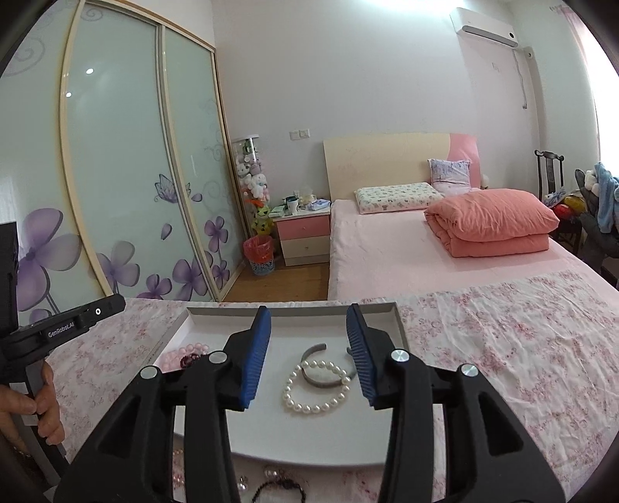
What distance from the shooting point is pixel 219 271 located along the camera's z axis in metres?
1.81

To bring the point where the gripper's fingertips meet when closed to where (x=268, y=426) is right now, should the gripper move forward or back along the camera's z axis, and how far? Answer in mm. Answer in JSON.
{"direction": "forward", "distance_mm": 63}

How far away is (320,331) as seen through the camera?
1.028 ft

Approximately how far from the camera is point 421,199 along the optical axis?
1.58 m

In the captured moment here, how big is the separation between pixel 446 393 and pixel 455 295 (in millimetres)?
327

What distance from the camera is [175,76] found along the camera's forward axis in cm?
116.7

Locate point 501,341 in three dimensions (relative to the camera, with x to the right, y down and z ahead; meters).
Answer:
(0.250, 0.118, 0.218)

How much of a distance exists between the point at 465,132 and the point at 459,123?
102mm

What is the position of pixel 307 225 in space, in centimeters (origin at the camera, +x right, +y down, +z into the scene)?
(-1.5, -20.6, 193.2)

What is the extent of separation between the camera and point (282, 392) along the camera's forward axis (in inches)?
9.10

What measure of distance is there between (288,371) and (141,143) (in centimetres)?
141.9

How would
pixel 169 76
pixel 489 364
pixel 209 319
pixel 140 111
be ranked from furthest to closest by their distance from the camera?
pixel 169 76, pixel 140 111, pixel 209 319, pixel 489 364

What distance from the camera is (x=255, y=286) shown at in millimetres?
1900

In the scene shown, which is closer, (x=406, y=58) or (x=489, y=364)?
(x=489, y=364)

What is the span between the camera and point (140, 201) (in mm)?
1042

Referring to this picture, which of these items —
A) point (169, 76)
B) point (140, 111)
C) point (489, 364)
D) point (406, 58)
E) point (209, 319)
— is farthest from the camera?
point (406, 58)

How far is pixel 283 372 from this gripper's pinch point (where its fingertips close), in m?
0.17

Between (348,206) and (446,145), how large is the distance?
1.12 metres

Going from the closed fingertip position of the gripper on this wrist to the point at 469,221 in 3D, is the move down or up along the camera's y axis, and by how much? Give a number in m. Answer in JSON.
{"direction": "up", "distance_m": 0.170}

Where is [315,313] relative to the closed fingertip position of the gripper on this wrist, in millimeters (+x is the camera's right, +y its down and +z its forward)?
(7, 50, 192)

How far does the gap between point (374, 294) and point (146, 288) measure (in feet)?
3.69

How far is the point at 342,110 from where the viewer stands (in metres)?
1.84

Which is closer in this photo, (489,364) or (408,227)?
(489,364)

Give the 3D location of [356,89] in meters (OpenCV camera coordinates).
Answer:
(0.419, -1.430, 1.741)

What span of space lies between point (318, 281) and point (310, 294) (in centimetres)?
17.9

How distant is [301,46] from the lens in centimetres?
159.6
